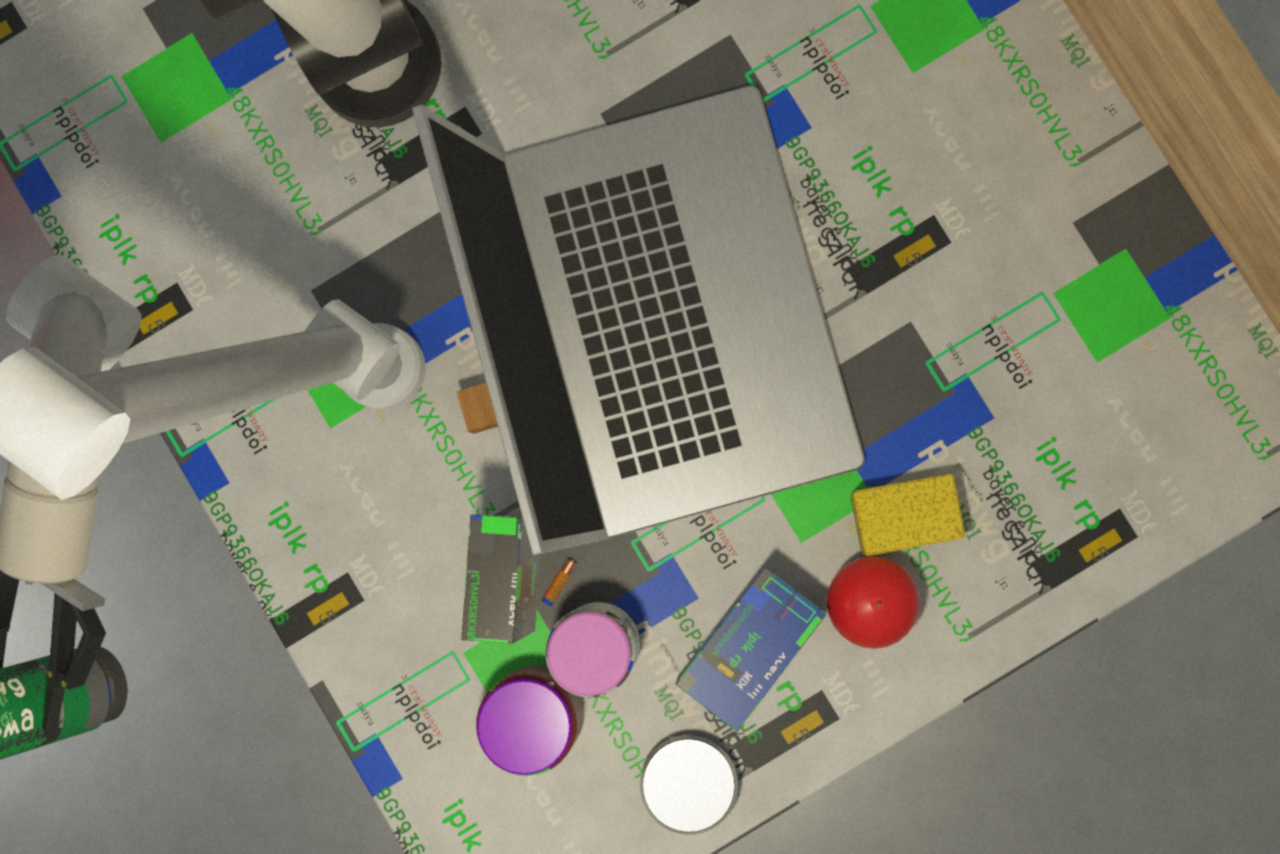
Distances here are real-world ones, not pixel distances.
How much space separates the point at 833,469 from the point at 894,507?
66 millimetres

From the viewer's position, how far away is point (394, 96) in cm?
146.8

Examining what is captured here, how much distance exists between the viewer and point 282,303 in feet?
4.906

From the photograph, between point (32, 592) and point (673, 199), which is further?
point (32, 592)

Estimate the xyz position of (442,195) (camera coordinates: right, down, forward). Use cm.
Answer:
(-15.2, -17.8, 126.5)

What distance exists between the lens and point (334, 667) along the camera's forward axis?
1472mm

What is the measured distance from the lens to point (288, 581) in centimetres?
147.9

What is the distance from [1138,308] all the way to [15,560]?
95.4 cm

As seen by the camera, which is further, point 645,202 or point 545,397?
point 645,202

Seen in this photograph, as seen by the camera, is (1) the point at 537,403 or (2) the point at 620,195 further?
(2) the point at 620,195

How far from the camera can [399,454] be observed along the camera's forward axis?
148.2 cm

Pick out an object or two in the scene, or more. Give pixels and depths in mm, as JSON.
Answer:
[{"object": "battery", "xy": [559, 582], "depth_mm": 1458}, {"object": "can", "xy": [688, 783], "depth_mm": 1418}]

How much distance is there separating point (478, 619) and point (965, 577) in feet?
1.455

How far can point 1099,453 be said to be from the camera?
145.7cm

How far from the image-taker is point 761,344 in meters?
1.463

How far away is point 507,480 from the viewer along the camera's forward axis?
4.845 ft

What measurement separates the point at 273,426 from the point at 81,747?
1.046 meters

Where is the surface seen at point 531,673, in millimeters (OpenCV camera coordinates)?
(-91, 207, 1382)
